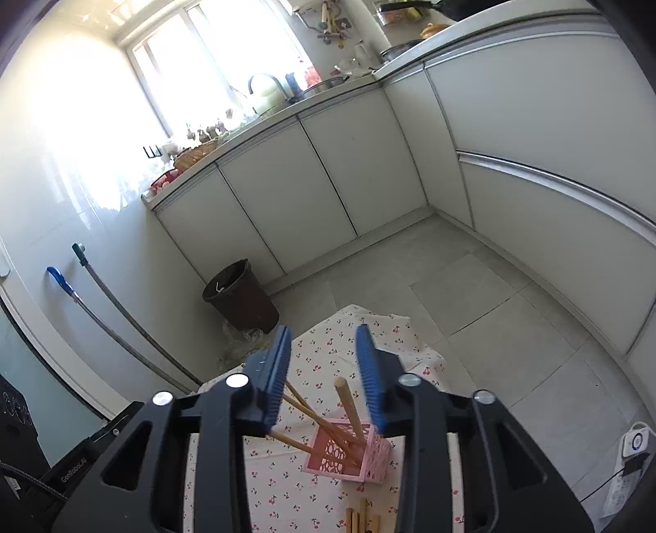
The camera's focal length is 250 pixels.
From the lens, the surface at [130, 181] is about 88.6 cm away.
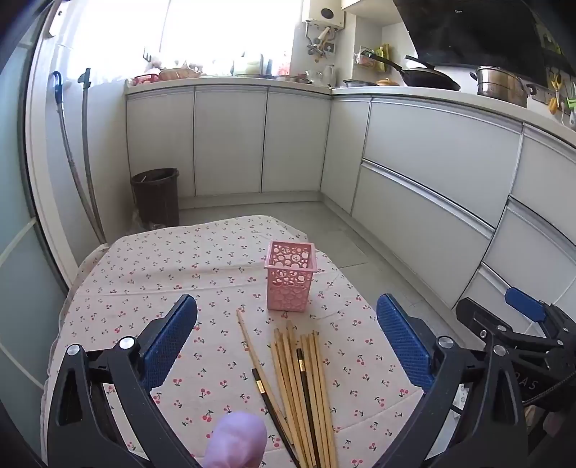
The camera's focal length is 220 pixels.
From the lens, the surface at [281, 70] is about 143.3 cm away.
